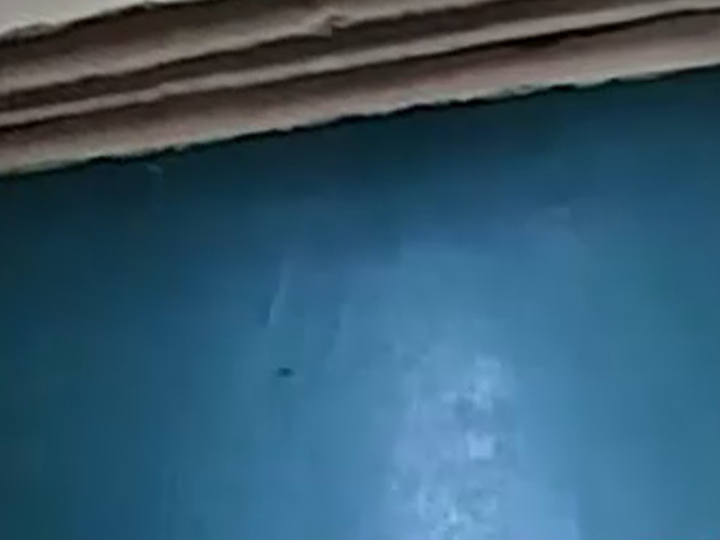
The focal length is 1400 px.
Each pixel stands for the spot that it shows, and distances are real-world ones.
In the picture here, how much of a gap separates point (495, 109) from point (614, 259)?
77 mm

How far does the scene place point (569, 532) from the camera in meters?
0.369

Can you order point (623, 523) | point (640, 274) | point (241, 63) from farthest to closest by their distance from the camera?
1. point (241, 63)
2. point (640, 274)
3. point (623, 523)

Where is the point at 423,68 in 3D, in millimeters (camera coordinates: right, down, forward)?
(21, -65, 453)

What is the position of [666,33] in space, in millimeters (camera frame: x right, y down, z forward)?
(101, -78, 454)

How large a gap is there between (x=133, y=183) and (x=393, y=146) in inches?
3.31

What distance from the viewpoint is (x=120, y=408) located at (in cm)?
41.5

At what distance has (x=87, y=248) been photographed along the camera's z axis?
453 millimetres

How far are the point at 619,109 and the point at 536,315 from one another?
0.282 ft

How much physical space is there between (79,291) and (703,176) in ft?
0.635

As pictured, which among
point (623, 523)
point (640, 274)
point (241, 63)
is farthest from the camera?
point (241, 63)

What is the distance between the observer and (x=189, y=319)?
16.85 inches

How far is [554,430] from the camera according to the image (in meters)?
0.388

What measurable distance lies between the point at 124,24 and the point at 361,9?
70mm

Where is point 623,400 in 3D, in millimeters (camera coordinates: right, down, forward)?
(73, 36, 386)

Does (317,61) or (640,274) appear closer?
(640,274)

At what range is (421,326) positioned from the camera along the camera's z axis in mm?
415

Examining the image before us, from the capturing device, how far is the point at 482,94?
0.465m

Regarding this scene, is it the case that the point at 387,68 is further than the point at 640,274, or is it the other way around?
the point at 387,68

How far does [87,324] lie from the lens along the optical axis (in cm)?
43.3

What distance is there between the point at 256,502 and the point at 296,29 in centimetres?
14.4

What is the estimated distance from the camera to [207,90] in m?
0.454
